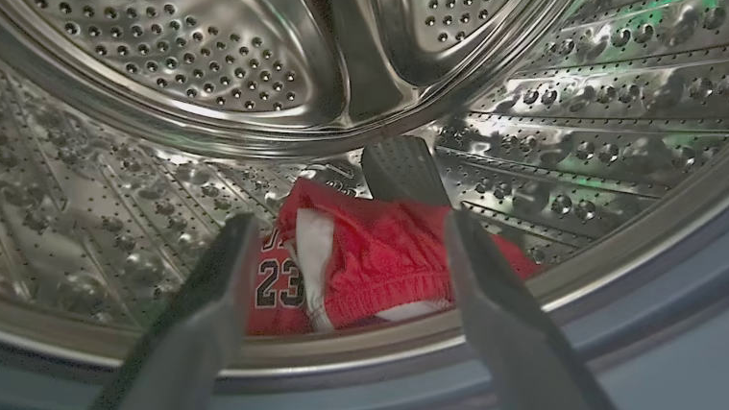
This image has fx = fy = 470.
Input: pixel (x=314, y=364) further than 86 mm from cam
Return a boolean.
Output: True
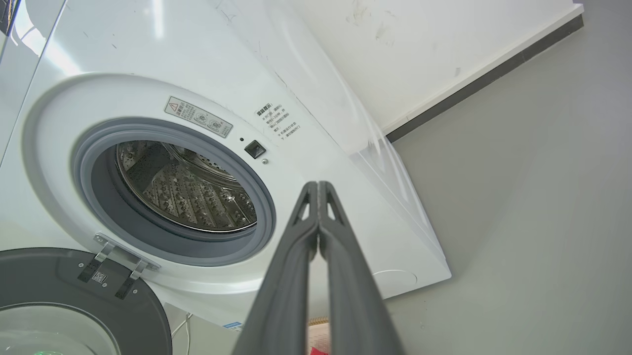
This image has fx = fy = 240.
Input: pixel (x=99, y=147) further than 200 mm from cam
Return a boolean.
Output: True
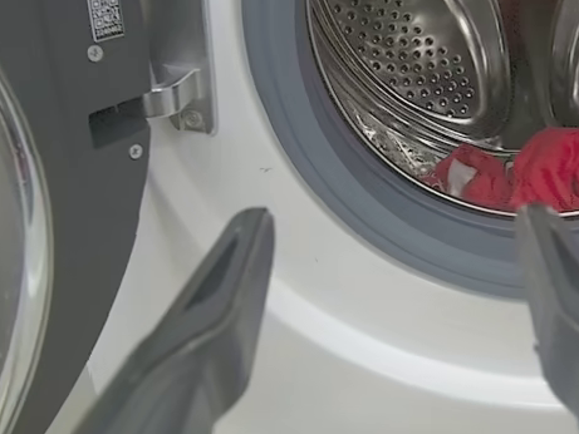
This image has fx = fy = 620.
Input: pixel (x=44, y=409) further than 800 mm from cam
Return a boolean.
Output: False
